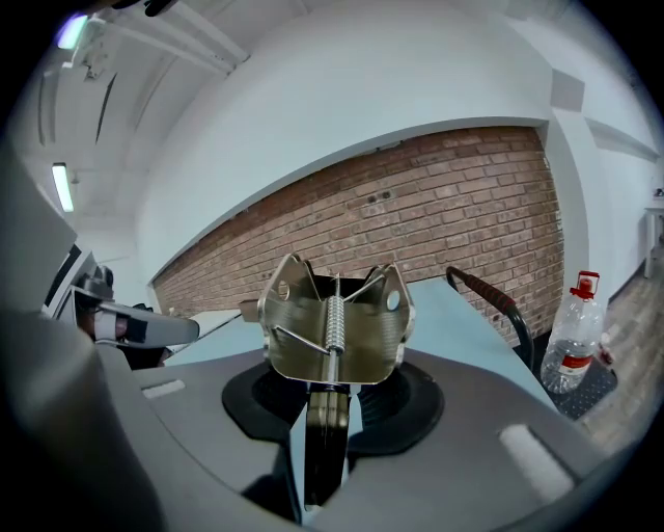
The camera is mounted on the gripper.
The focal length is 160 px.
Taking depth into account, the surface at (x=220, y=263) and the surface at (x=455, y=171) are 1677 mm apart.
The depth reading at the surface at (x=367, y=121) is 517 mm.
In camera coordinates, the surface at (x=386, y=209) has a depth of 693 mm.
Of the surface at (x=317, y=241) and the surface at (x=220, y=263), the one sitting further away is the surface at (x=220, y=263).
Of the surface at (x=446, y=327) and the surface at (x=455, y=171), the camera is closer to the surface at (x=446, y=327).
